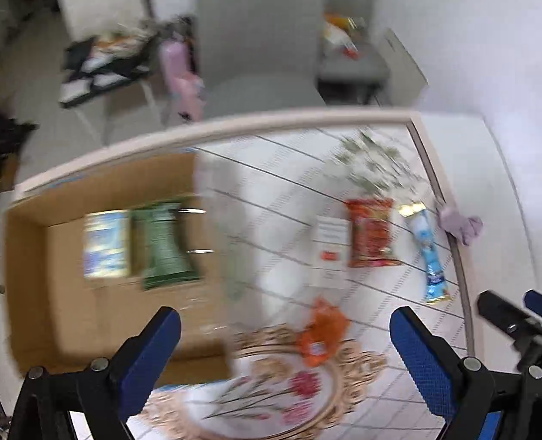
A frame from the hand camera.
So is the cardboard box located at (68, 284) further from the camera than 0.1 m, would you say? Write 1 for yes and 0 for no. 1
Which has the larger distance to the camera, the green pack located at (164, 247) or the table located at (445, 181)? My answer is the table.
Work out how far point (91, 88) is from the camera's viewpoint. The depth is 0.769 m.
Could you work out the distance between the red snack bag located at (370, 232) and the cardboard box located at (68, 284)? That's roughly 0.478 m.
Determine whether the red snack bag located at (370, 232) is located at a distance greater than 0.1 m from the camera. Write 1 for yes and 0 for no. 1
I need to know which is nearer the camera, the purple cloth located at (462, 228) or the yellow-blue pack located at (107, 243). the yellow-blue pack
